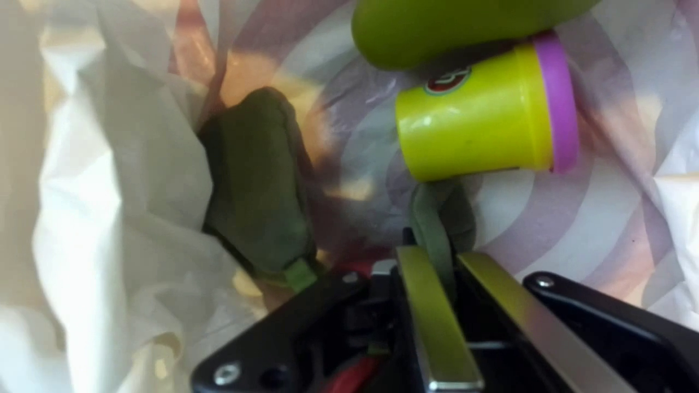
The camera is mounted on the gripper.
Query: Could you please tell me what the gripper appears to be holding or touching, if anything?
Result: The gripper appears to be touching a soft, grey-green object between its fingers.
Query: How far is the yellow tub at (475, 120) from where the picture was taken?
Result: 13.3 centimeters
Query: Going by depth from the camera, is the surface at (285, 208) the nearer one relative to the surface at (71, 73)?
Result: no
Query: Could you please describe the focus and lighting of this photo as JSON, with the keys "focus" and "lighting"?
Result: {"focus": "somewhat soft and blurry", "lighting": "uneven, with bright patches and darker shadowed areas"}
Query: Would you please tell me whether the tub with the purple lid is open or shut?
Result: The tub is shut, with its purple lid on.
